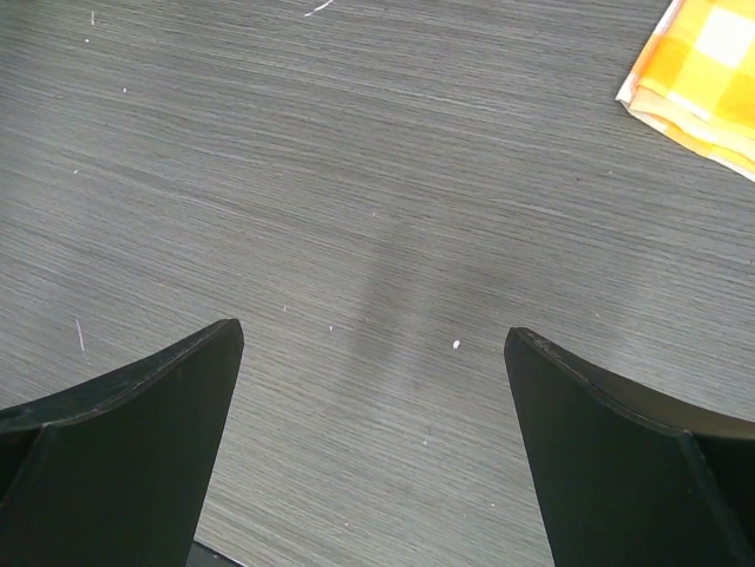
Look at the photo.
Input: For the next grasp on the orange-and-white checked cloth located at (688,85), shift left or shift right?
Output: right
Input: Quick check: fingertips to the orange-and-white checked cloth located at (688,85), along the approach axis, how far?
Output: roughly 156 millimeters
